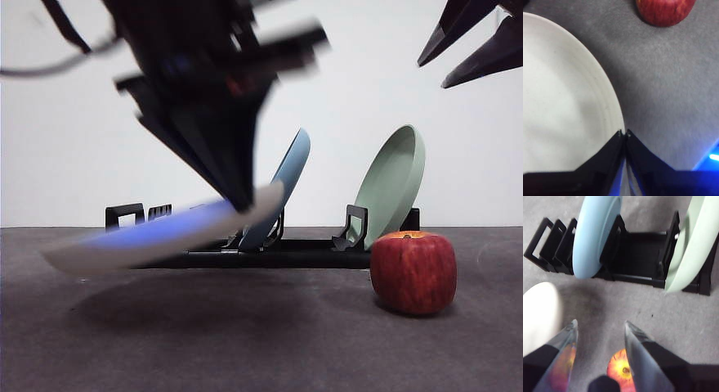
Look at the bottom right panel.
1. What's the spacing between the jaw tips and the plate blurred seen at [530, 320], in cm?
32 centimeters.
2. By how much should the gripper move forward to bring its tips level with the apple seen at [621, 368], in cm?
About 9 centimeters.
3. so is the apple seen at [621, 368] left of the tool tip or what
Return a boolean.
False
